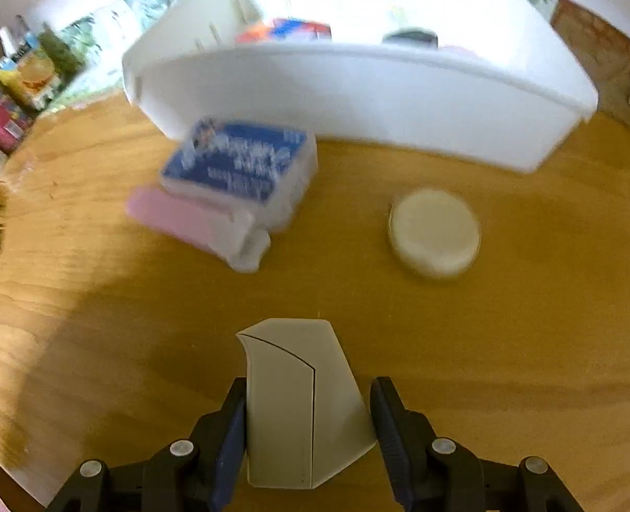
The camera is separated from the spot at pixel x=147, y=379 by 163 mm.
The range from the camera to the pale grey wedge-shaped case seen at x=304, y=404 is 96 mm.
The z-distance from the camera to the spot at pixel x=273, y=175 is 168 mm.
